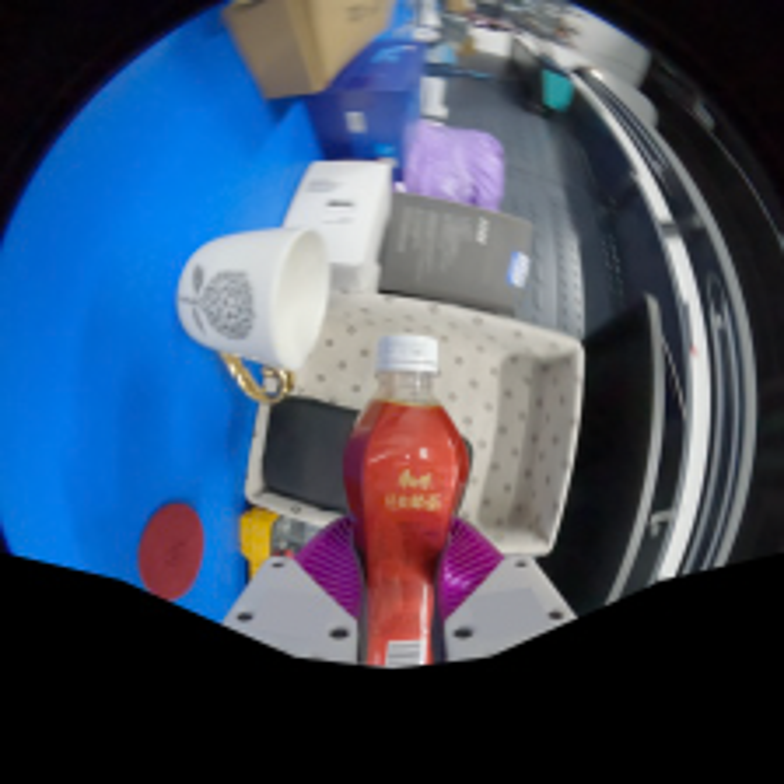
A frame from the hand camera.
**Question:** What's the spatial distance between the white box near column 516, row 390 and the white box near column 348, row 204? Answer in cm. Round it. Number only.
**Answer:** 31

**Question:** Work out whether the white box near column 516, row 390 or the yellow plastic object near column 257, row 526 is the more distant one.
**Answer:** white box

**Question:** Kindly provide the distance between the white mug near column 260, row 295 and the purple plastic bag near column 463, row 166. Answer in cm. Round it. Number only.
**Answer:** 41

